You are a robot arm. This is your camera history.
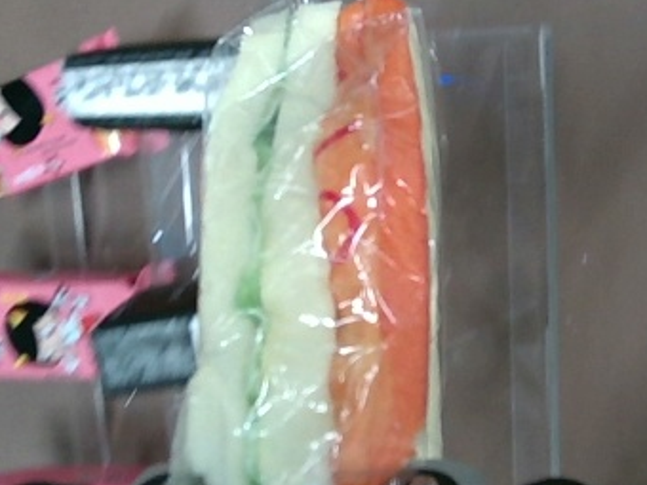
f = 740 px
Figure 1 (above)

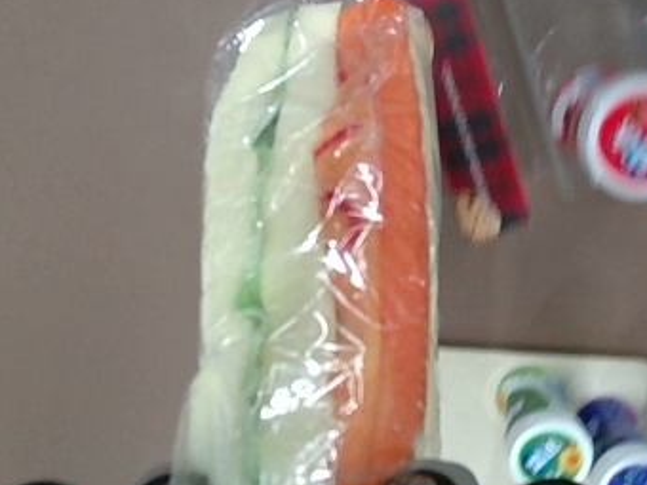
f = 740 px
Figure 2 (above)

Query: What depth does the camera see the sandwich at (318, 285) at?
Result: 12.5 cm
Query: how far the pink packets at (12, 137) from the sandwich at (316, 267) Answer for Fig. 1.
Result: 25.8 cm
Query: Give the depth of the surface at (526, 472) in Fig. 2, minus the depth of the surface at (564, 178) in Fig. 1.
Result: 13.1 cm
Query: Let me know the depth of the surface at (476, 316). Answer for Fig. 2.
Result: 55.2 cm
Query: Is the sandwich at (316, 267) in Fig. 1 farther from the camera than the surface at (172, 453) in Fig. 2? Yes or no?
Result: No
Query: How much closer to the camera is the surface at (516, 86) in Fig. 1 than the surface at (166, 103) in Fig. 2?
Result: 16.6 cm
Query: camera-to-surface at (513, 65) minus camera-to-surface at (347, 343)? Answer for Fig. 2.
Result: 36.2 cm
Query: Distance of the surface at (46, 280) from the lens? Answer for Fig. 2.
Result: 57.4 cm
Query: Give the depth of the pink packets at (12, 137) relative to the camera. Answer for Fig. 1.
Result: 34.2 cm
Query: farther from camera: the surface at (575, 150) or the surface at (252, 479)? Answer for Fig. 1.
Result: The surface at (575, 150)
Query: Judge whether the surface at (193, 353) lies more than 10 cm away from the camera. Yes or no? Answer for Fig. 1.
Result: Yes
